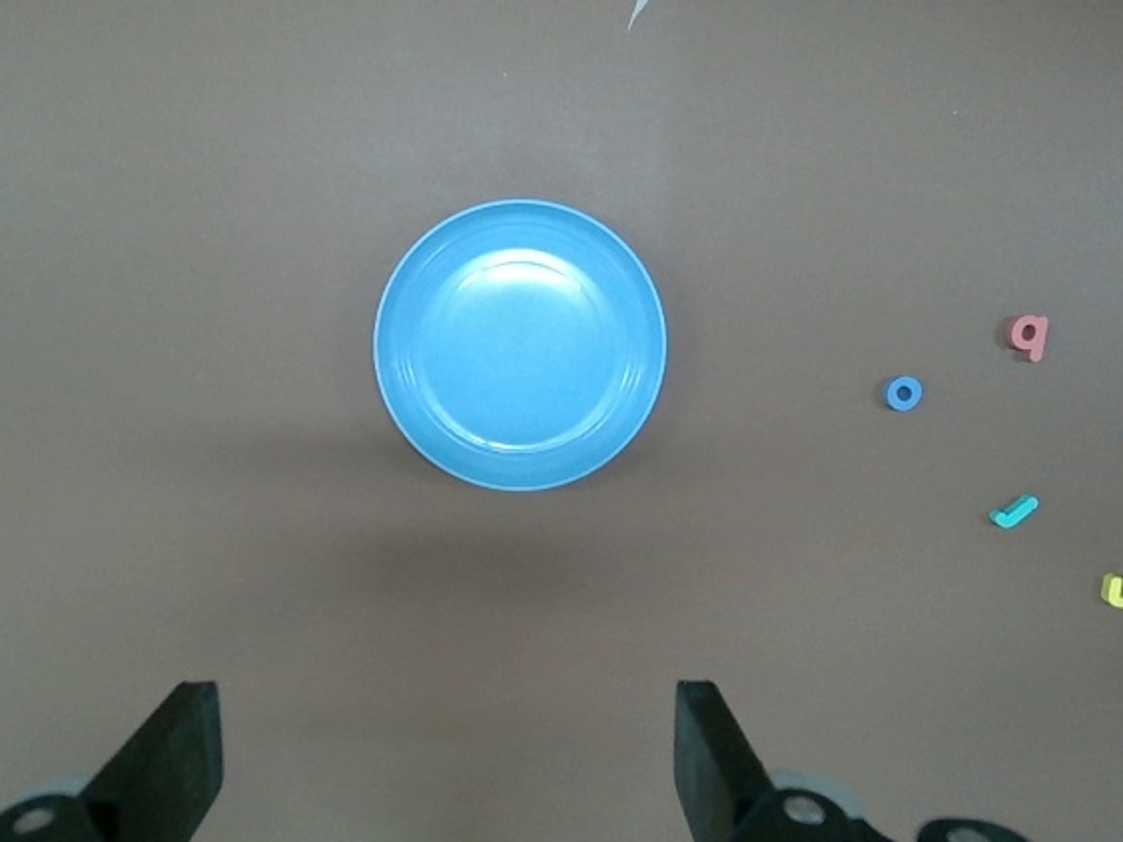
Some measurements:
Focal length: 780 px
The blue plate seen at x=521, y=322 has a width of 20 cm.
